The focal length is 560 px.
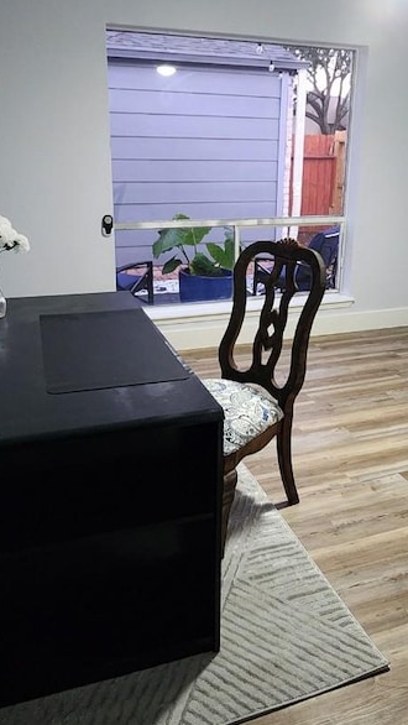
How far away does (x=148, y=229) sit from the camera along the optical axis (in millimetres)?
3624

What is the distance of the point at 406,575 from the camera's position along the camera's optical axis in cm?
195

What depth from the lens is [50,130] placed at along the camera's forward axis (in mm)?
3169

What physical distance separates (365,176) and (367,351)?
4.16ft

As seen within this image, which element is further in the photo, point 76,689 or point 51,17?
point 51,17

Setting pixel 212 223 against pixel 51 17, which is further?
pixel 212 223

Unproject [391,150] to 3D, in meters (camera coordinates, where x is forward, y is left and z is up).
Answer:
(3.86, -1.37, 1.57)

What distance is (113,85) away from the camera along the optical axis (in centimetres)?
484

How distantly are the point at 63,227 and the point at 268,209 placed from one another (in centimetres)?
300

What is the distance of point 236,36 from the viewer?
331 cm

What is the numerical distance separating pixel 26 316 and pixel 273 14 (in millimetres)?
2607

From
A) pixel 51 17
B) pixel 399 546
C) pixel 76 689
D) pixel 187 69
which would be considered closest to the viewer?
pixel 76 689

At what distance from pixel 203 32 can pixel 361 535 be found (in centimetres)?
294

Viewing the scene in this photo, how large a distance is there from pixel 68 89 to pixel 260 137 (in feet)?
8.75

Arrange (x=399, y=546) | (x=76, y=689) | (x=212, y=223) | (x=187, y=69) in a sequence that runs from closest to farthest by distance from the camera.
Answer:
(x=76, y=689) → (x=399, y=546) → (x=212, y=223) → (x=187, y=69)

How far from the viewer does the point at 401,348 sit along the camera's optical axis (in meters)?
3.95

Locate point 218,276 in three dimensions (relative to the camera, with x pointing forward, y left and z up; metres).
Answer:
(4.05, -0.11, 0.66)

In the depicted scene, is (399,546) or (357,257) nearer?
(399,546)

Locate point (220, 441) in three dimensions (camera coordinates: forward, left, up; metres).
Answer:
(1.42, -0.05, -0.18)

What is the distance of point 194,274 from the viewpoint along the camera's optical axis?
4076mm

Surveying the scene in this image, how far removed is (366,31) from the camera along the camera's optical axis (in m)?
3.50

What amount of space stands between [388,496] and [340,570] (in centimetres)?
50

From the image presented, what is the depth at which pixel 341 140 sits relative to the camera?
411 cm
